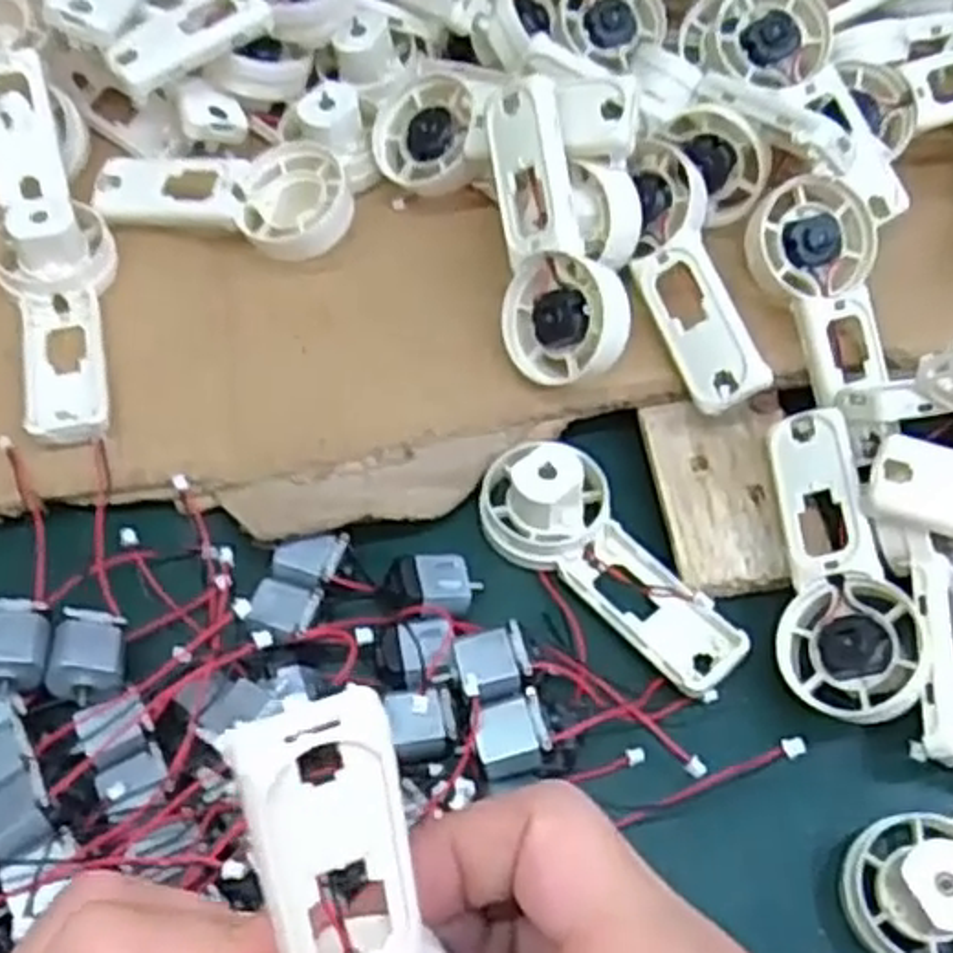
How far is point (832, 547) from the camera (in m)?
0.306
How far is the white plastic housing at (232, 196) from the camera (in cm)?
37.1
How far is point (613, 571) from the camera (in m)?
0.314
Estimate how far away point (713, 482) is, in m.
0.333
